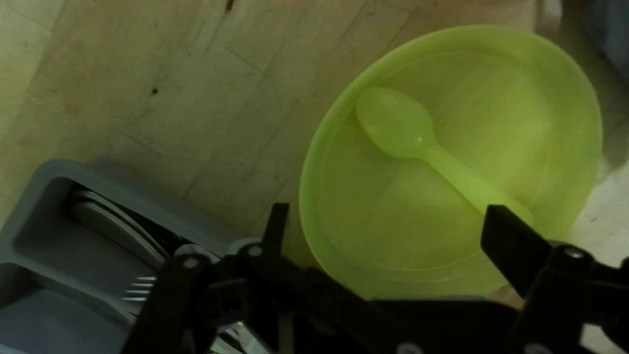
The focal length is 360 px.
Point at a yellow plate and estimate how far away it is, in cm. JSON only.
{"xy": [515, 108], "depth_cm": 22.2}
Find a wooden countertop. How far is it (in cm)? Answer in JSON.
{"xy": [220, 99], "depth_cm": 19.8}
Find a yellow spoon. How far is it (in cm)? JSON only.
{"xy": [437, 155], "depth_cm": 22.9}
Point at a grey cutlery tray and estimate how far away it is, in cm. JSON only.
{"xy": [153, 202], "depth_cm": 17.8}
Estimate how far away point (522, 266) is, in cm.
13.1
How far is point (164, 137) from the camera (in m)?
0.203
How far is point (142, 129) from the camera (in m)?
0.199
